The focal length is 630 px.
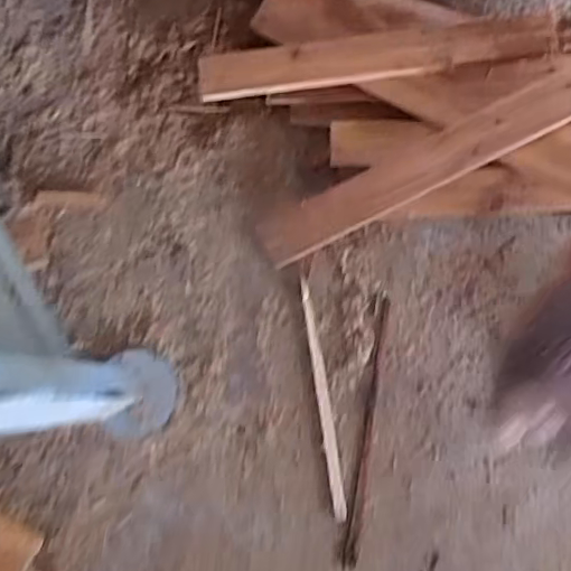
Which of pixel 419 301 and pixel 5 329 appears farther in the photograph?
pixel 419 301

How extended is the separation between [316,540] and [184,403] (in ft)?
0.803

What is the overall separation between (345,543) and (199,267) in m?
0.416

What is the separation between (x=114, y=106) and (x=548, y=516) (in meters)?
0.831

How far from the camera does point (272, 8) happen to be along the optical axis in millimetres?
904

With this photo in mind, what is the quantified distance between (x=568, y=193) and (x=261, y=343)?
458 mm

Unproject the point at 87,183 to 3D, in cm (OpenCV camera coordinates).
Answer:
(-28.9, -15.1, 92.8)

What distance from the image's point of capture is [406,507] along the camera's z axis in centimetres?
82.2

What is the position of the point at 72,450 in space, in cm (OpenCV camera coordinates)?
(-28.2, 21.8, 85.6)

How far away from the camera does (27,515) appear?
83.3 centimetres

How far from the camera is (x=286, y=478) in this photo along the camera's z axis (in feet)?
2.727

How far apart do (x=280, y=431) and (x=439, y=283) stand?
0.301m

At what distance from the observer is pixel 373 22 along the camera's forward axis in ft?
2.963

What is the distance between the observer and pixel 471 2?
95.0 cm

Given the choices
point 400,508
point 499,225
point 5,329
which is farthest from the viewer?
point 499,225

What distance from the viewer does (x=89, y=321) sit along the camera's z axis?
0.882m

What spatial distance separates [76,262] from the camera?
2.963ft

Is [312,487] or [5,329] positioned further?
[312,487]

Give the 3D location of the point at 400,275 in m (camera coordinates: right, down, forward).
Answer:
(0.162, -0.014, 0.884)

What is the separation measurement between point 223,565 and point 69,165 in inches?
23.41

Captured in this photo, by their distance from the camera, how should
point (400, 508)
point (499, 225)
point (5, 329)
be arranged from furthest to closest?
point (499, 225)
point (400, 508)
point (5, 329)

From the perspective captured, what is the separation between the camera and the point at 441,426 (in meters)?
0.843

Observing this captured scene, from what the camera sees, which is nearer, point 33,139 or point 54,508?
point 54,508
